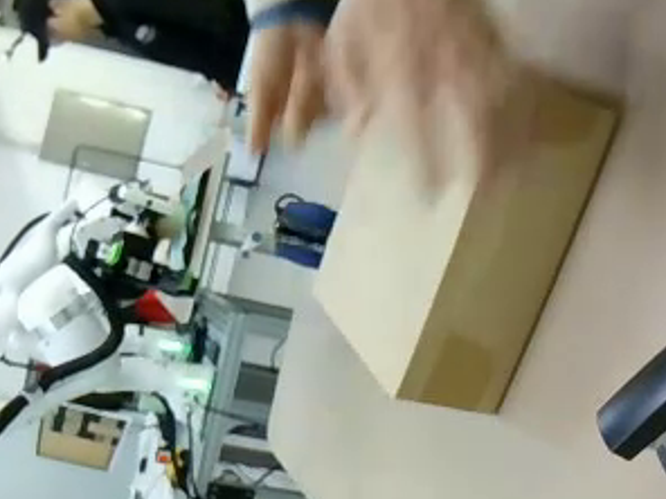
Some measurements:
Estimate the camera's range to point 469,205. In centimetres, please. 54
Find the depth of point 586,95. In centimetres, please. 53
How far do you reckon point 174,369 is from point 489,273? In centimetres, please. 214
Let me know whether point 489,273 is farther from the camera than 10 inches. yes
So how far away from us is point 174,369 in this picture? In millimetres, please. 2571
